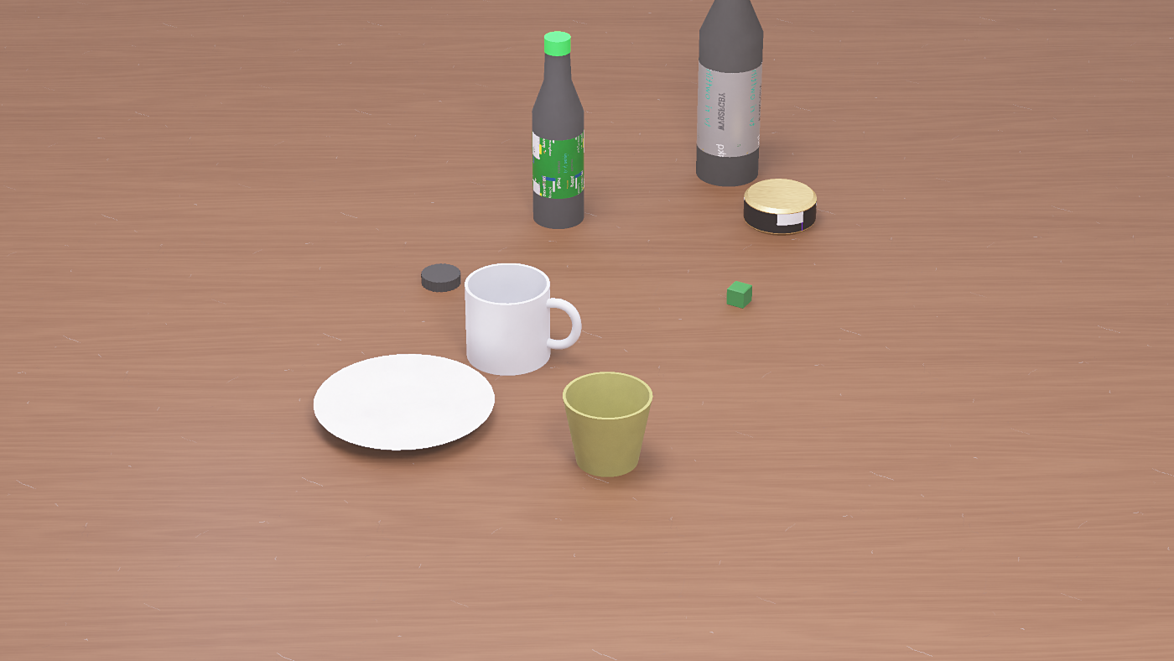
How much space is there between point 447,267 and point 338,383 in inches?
10.80

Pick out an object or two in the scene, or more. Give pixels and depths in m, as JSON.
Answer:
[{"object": "block", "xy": [739, 294], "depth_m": 2.770}, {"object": "mug", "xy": [512, 319], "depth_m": 2.621}]

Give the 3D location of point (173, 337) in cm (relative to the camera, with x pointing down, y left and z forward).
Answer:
(0.8, 44.9, 272.4)

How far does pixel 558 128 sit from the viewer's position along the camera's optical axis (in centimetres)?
287.2

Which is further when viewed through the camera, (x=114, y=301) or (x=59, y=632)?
(x=114, y=301)

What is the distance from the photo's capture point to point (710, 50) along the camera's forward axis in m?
2.952

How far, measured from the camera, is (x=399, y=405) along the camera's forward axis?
259.7 cm

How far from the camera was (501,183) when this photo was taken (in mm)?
3040

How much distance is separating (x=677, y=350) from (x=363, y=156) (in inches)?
23.55

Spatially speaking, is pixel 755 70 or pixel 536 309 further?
pixel 755 70

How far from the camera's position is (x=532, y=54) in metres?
3.365

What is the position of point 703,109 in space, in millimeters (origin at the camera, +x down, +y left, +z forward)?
(-264, -139, 2999)

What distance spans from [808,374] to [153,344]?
0.706 meters

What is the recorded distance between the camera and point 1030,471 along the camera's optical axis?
2.497 m

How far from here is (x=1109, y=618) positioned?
228.9cm

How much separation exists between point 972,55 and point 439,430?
1.147m

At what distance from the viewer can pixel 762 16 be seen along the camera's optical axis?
11.407 feet

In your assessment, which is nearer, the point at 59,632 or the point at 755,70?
the point at 59,632
